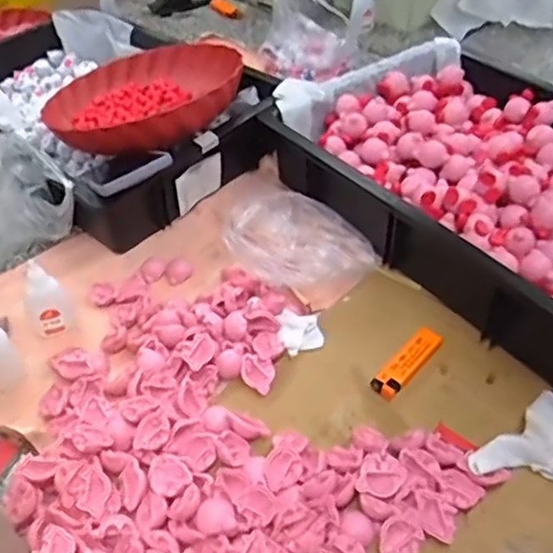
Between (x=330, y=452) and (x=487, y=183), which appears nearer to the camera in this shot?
(x=330, y=452)

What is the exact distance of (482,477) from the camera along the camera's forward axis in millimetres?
490

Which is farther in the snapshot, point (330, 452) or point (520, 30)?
point (520, 30)

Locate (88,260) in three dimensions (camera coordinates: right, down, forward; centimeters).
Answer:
(-21.5, -1.8, 70.2)

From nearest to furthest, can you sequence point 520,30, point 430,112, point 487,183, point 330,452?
point 330,452, point 487,183, point 430,112, point 520,30

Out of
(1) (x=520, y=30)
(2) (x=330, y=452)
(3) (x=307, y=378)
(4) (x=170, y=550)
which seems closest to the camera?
(4) (x=170, y=550)

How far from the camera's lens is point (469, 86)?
84.0 cm

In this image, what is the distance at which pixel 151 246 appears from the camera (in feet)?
2.35

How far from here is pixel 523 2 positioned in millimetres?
1123

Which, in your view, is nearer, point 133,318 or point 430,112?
point 133,318

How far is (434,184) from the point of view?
0.68 metres

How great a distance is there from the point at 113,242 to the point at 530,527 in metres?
0.48

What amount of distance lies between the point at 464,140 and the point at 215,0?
0.74 m

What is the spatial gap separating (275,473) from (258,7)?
1023mm

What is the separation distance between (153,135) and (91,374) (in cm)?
27.4

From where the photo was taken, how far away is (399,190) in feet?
2.26

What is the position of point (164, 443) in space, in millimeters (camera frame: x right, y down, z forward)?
(-90, 135, 500)

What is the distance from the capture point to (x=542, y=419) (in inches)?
20.33

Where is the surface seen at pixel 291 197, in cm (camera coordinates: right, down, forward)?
(1.6, -8.8, 69.6)

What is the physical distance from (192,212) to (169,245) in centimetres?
5.9

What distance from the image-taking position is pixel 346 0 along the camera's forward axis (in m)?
1.19

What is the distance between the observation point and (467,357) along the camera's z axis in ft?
1.93

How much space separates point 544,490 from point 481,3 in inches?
35.88
